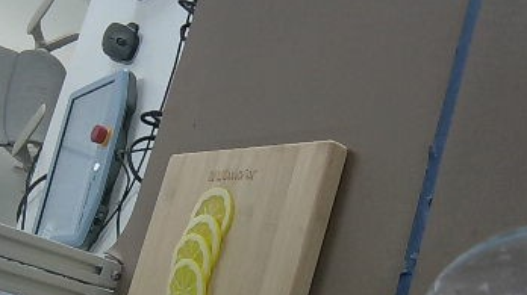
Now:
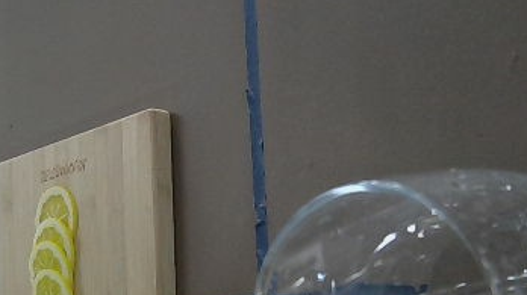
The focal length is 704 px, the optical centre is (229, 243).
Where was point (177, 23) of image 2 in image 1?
[381, 70]
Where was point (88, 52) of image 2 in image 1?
[288, 76]
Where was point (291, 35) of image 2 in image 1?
[490, 107]
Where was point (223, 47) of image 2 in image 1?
[418, 102]
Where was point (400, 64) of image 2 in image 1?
out of view
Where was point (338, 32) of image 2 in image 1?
out of view
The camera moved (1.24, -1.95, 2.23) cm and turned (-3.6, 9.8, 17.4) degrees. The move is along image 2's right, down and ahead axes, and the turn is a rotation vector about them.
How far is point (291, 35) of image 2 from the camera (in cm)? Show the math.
In image 1: (490, 107)
Lens distortion: small
With the camera's turn undone = (490, 107) rotated by (3.6, -9.8, -17.4) degrees = (308, 15)
Parallax in y = 15 − 35 = -20 px
Pixels from centre = 15 − 243 = -228 px
Depth = (focal length × move down − pixels from centre × move ahead) / parallax = (704 × (-1.95) − (-228) × 2.23) / (-20) = (-1372.8 − (-508.44)) / (-20) = -864.36 / (-20) = 43.2 cm
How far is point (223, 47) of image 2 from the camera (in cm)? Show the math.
In image 1: (418, 102)
Lens distortion: small
With the camera's turn undone = (418, 102) rotated by (3.6, -9.8, -17.4) degrees = (241, 28)
Parallax in y = 28 − 47 = -19 px
Pixels from centre = 28 − 243 = -215 px
Depth = (focal length × move down − pixels from centre × move ahead) / parallax = (704 × (-1.95) − (-215) × 2.23) / (-19) = (-1372.8 − (-479.45)) / (-19) = -893.35 / (-19) = 47.0 cm
